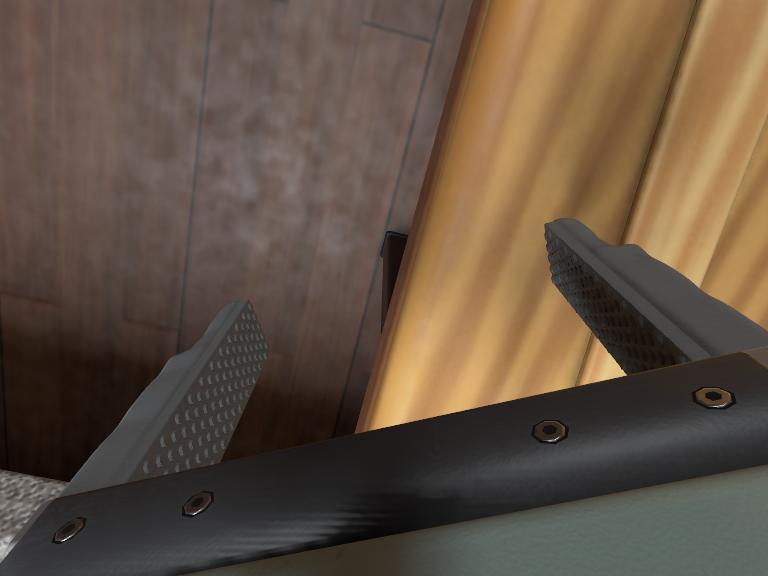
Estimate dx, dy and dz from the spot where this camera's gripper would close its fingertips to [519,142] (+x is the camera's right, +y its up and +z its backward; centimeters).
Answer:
(4.8, 5.9, -1.1)

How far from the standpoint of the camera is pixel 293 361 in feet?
3.718

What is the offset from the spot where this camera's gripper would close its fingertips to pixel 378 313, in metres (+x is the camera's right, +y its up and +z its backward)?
(-0.018, -0.055, -0.900)

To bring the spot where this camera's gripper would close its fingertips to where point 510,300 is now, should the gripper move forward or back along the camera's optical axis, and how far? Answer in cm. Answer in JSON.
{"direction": "forward", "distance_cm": 3.7}

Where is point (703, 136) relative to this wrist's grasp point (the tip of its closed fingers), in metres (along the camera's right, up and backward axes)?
(0.115, 0.058, -0.002)

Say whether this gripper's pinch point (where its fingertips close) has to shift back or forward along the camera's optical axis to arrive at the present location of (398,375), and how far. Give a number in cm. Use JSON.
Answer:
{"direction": "forward", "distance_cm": 5.7}

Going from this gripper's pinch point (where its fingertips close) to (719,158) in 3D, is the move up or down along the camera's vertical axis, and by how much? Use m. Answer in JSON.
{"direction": "up", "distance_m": 0.051}

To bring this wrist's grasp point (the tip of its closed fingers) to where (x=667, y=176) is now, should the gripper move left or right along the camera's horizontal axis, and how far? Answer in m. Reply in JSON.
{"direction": "right", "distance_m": 0.104}

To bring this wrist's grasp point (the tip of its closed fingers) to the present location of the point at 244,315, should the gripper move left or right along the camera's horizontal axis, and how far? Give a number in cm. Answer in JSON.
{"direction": "left", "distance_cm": 5.6}

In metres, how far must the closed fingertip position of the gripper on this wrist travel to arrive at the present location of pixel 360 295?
0.886

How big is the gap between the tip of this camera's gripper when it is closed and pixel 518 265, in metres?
0.062

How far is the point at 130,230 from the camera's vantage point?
1020 mm

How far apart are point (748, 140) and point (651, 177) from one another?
36mm

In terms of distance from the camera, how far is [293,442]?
48.02 inches

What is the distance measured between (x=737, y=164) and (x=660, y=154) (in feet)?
0.099

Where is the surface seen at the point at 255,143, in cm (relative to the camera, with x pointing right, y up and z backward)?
(-24.6, 27.7, -95.2)

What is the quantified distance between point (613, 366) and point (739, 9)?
0.470 feet

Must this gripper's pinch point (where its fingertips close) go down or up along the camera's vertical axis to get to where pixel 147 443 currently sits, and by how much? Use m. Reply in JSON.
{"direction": "down", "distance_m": 0.034}

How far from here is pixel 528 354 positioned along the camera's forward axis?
0.232 metres

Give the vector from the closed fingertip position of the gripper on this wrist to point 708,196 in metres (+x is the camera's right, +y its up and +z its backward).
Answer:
(0.122, 0.037, -0.010)
